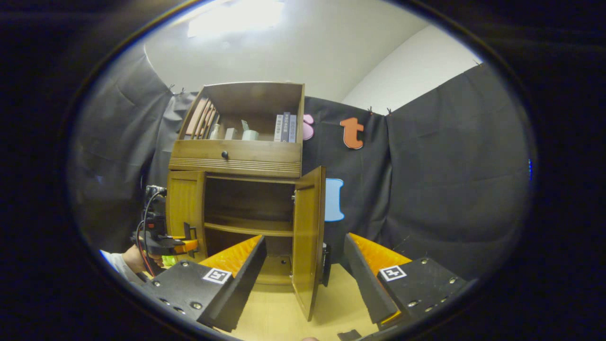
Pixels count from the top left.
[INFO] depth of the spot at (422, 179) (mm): 742
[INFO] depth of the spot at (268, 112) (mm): 939
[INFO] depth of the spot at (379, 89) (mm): 1387
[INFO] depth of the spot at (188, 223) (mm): 415
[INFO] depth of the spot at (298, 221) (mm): 429
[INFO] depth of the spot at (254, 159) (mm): 523
